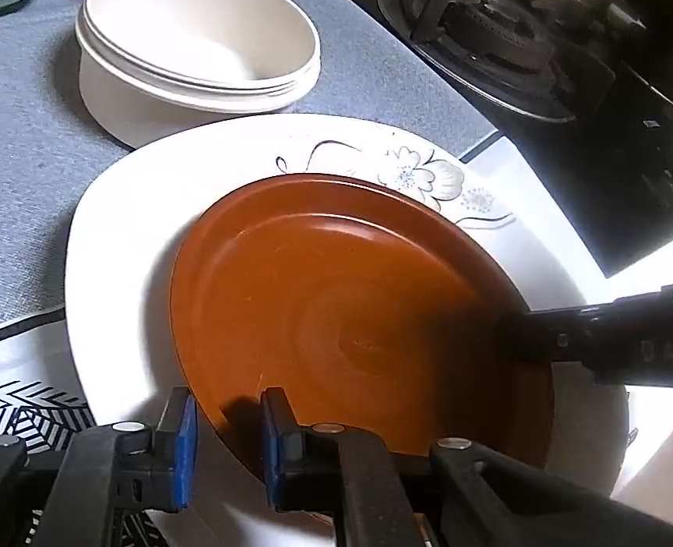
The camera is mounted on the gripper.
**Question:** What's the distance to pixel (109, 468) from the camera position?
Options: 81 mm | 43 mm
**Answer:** 81 mm

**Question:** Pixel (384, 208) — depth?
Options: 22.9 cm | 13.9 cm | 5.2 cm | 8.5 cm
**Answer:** 22.9 cm

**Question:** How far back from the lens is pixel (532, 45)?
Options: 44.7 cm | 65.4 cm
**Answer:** 44.7 cm

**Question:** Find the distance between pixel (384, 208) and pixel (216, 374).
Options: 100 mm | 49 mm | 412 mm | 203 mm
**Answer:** 100 mm

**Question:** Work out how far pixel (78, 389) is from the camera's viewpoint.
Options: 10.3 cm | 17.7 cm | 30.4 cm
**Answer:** 17.7 cm

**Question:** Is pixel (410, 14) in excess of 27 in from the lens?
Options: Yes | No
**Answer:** No

